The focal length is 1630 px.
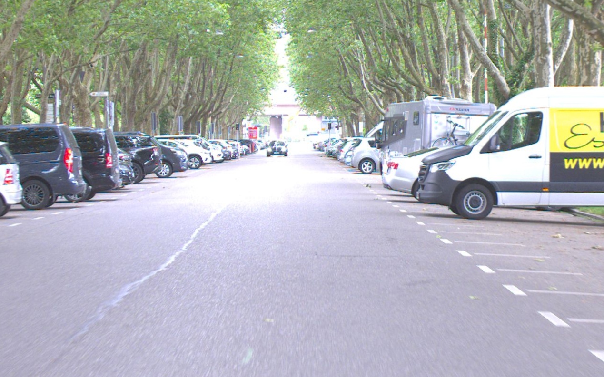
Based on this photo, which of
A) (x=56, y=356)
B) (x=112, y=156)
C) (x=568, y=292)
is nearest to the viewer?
(x=56, y=356)

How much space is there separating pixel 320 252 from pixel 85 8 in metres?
50.5

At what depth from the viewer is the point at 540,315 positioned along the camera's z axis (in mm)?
13862

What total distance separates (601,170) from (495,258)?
37.6ft

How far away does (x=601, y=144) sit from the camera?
30941 millimetres

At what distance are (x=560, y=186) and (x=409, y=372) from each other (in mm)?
20903

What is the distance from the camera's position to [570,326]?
13.1m

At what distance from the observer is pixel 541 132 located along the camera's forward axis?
107 ft

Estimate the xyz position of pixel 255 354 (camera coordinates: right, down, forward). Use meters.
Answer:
(-0.32, 1.14, 11.26)

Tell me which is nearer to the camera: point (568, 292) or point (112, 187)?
point (568, 292)

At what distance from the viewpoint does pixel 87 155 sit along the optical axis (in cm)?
3630

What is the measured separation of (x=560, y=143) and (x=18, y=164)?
34.0 feet

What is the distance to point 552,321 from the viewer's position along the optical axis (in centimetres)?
1345

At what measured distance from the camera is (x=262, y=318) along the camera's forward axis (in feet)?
43.7

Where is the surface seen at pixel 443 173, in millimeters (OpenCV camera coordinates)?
(2734, -277, 31359)

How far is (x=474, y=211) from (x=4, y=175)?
29.6 ft

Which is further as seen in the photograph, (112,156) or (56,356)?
(112,156)

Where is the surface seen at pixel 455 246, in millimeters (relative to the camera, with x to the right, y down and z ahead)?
(2064, 785, 21955)

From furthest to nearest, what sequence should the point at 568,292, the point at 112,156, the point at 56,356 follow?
the point at 112,156 > the point at 568,292 > the point at 56,356

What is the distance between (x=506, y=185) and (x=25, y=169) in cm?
926

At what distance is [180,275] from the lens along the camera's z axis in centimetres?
1719

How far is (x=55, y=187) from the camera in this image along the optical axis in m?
36.2
